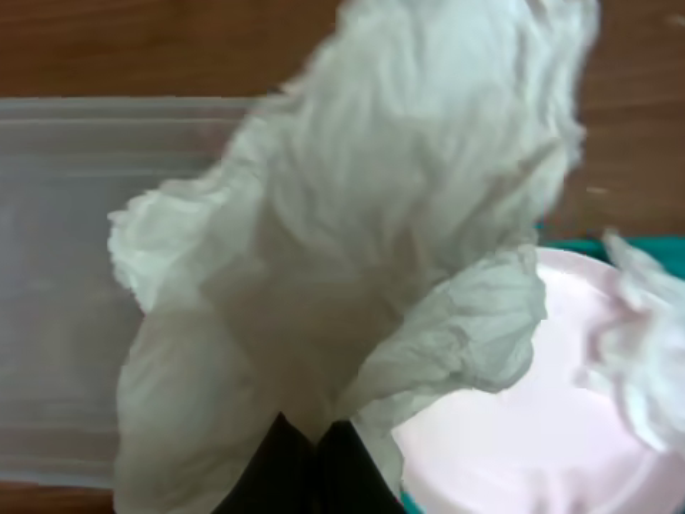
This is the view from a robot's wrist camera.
Please compute the straight-line distance between the surface at (47,222) and the big white plate at (527,429). Roughly is fine. Spell it out.
Answer:
thirty-six centimetres
the depth at the big white plate at (527,429)? Roughly is fine. Spell it out.
Answer:
thirty centimetres
Tell me which of the surface at (246,87) and the surface at (42,132) is more distant from the lens.
Answer:
the surface at (246,87)
distance from camera to the surface at (46,417)? Roughly is fine. Spell it out.
Answer:
thirty-one centimetres
What's the z-distance of the surface at (47,222) from the camera? Roughly is fine. Spell it out.
Answer:
thirty-two centimetres
How far does the surface at (93,426) lie from the point of view of this shot? Roughly is fine. Spell it out.
Answer:
thirty-one centimetres
Tell me the distance from the viewpoint to the surface at (69,450). Roughly is fine. Spell it out.
Answer:
thirty-one centimetres
If I'm looking through this camera, how far away is the surface at (632,197)? Roughly is fine. Spell it out.
Answer:
thirty-one centimetres
